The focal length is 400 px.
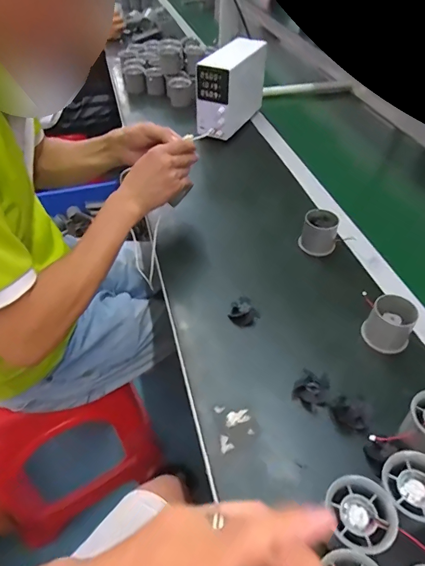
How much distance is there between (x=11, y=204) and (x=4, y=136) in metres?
0.076

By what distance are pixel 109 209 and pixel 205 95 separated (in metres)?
0.426

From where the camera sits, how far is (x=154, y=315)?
79.3cm

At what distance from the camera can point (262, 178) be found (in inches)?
30.87

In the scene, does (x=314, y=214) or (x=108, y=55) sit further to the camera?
(x=108, y=55)

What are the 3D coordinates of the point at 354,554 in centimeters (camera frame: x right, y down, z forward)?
(11.0, 21.0, 30.9)

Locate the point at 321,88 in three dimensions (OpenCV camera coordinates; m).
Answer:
(0.292, -0.519, 1.068)

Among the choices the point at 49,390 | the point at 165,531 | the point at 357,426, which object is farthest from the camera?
the point at 49,390

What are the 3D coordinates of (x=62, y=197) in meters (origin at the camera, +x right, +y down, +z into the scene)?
(-0.526, -0.299, 1.401)

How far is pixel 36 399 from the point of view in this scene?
0.678 m

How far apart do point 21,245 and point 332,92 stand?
95.9 centimetres

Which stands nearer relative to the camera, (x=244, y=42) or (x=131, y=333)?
(x=131, y=333)

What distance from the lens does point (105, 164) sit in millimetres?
679

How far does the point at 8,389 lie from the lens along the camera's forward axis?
2.077 feet

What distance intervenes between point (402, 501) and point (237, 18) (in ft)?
3.849

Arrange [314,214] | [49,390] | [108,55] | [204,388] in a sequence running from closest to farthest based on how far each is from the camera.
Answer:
[204,388]
[314,214]
[49,390]
[108,55]

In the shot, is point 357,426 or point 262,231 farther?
point 262,231

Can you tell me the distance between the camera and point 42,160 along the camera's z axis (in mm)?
718

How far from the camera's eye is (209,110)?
0.836m

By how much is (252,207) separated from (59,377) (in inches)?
17.57

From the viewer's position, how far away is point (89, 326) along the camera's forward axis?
2.222 ft

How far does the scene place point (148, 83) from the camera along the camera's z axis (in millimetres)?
1033

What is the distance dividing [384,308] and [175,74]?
83.0 cm
